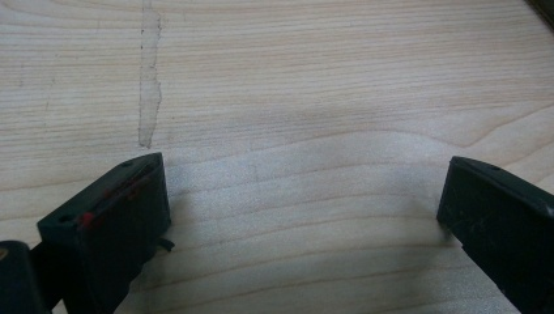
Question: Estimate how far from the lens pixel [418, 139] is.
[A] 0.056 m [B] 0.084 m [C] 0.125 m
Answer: [C]

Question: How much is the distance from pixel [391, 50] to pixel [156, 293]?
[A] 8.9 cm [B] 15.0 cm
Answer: [B]

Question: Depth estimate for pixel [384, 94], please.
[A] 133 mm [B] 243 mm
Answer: [A]

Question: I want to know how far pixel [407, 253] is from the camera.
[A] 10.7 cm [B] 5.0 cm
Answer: [A]

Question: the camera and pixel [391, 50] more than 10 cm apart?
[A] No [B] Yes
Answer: [B]

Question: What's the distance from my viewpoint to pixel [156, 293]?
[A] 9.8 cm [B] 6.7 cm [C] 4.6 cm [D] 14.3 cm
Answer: [A]

